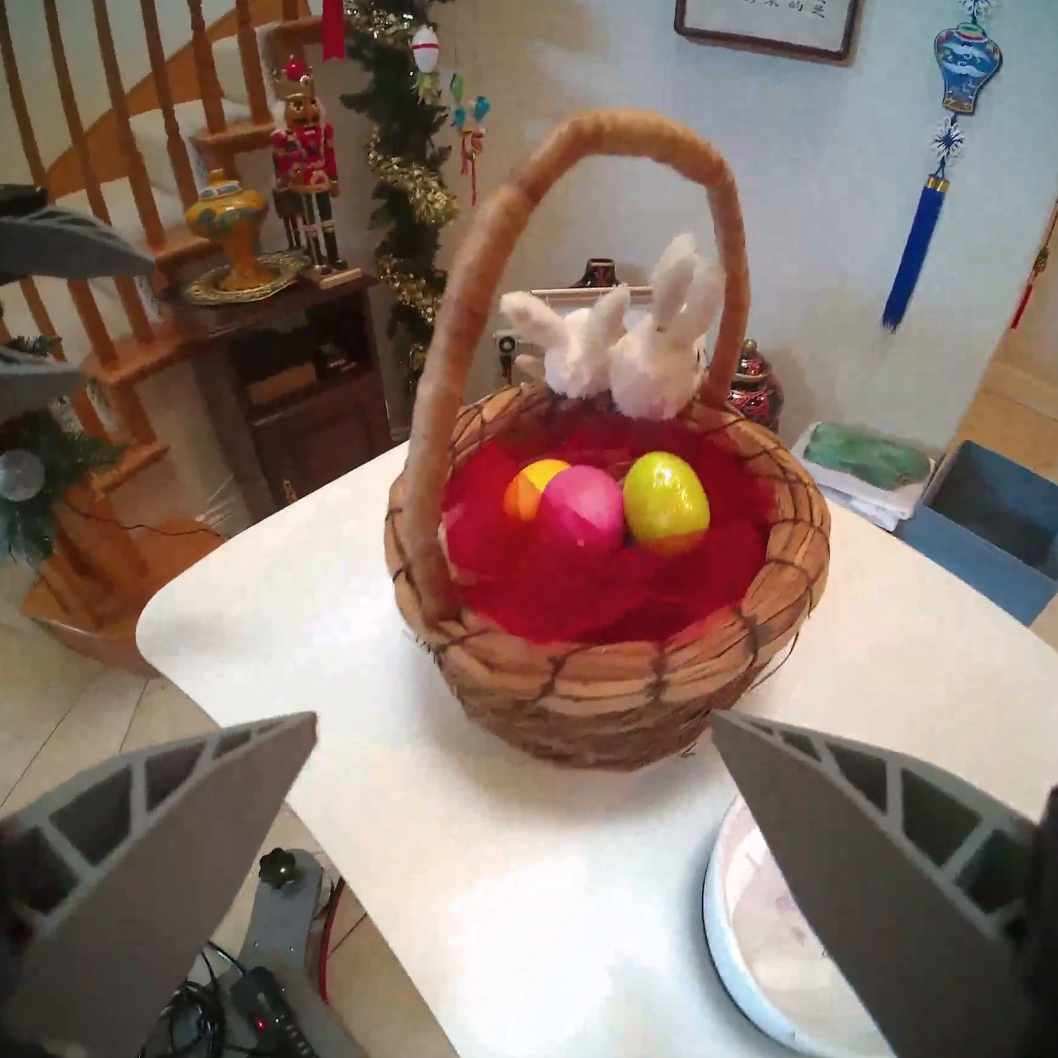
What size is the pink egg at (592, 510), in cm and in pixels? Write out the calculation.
True size ≈ 3.9 cm
Endpoints: (541, 499), (624, 518)
Size in pixels = √((624 - 541)² + (518 - 499)²) = 85 px
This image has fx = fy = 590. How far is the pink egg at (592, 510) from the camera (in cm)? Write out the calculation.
Distance = focal length · true size / size in pixels = 590 · 3.9 / 85 = 27.1 cm
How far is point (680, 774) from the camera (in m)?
0.320
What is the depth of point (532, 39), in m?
1.128
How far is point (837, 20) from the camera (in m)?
0.920
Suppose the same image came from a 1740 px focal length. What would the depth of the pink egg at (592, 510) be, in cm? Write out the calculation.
Distance = focal length · true size / size in pixels = 1740 · 3.9 / 85 = 79.8 cm
